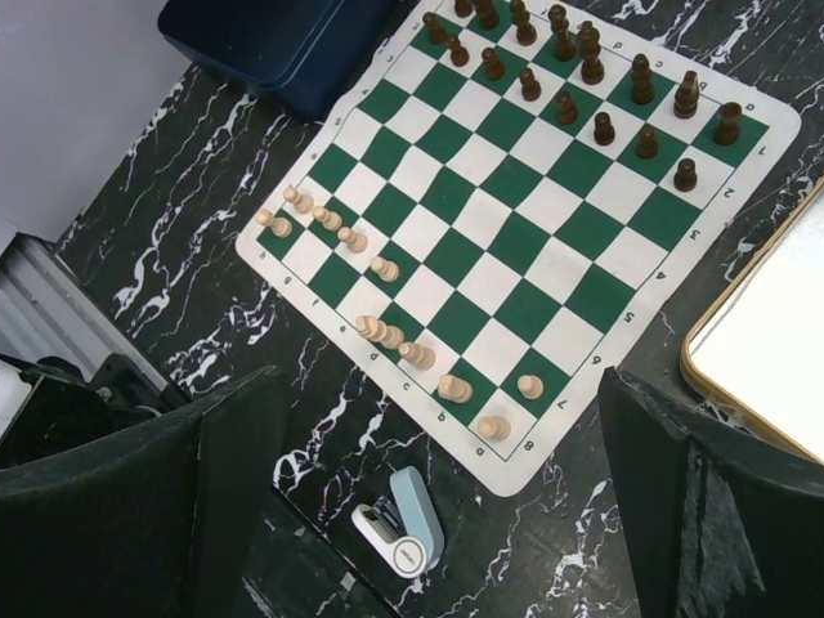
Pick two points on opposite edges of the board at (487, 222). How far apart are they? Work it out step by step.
Physical size ≈ 33.2 cm
Edges: (369, 376), (632, 35)
Size in the image = √((632 - 369)² + (376 - 35)²) = 431 px
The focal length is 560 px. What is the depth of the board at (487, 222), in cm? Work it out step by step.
Distance from the camera = focal length × physical size / size in the image = 560 × 33.2 / 431 = 43.1 cm
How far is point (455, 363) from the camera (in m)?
0.413
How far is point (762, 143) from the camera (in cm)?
38.0
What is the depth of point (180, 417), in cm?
10.2
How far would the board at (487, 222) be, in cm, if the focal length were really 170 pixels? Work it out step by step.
Distance from the camera = focal length × physical size / size in the image = 170 × 33.2 / 431 = 13.1 cm
